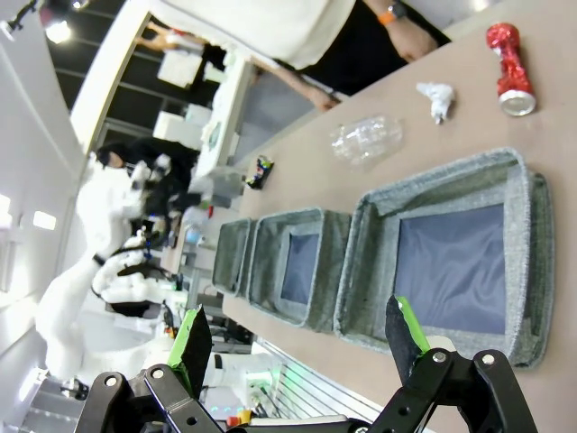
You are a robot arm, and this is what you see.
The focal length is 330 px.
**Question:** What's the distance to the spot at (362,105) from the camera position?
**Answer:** 67 cm

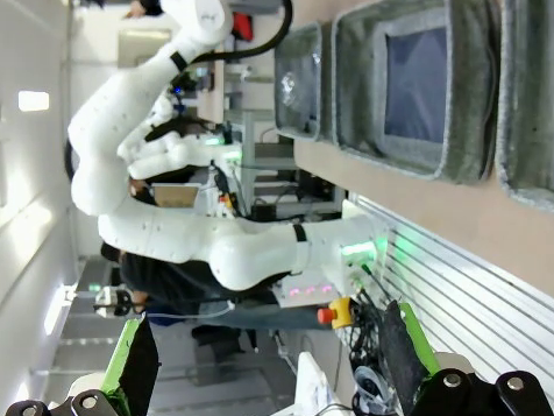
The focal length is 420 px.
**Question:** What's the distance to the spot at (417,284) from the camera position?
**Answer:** 84 cm

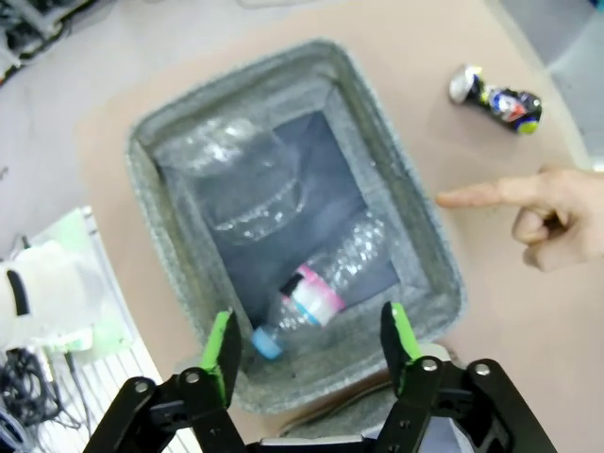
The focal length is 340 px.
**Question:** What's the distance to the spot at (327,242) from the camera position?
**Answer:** 35 cm

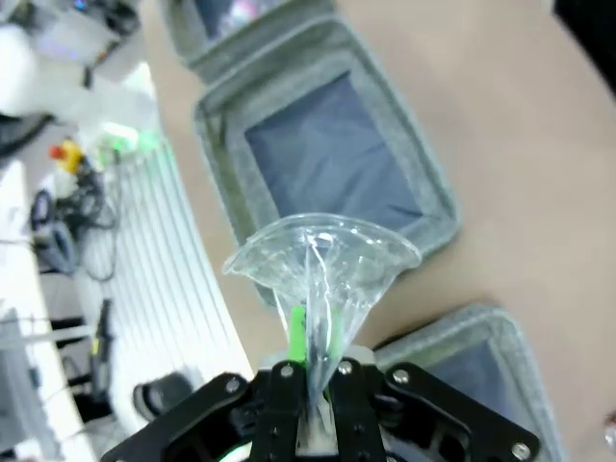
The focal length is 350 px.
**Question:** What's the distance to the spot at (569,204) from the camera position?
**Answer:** 33 cm

